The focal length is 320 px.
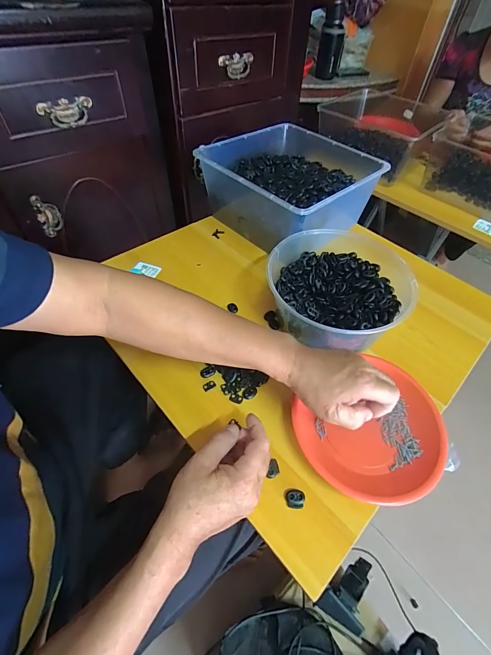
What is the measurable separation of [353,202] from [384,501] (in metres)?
0.535

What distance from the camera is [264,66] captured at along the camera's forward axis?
2.327 feet

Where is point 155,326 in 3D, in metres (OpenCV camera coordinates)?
(-0.098, -0.002, 0.358)

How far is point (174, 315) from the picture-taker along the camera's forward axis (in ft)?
1.162

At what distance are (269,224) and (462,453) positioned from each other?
0.825 m

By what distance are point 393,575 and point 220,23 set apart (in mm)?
1244

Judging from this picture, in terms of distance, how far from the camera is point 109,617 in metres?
0.285

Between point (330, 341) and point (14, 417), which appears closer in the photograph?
point (14, 417)

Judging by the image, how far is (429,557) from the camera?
775 millimetres

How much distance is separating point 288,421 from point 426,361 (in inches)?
9.67

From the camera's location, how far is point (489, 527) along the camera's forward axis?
0.786 metres

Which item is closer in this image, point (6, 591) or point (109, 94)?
point (6, 591)

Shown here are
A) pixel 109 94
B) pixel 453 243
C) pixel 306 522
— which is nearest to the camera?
pixel 306 522

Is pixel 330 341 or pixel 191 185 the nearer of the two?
pixel 330 341

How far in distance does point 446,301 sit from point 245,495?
52.2cm

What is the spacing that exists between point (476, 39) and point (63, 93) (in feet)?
4.806

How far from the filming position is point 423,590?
738 mm

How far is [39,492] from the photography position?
36.5cm

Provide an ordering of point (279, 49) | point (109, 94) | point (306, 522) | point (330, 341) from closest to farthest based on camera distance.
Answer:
1. point (306, 522)
2. point (330, 341)
3. point (109, 94)
4. point (279, 49)

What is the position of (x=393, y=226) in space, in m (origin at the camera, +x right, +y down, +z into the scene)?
(0.794, -0.541, 1.639)

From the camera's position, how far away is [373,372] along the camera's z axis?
0.360 metres

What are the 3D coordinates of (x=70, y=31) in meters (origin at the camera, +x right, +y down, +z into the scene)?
(-0.269, -0.458, 0.486)

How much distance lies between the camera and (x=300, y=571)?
0.344 meters
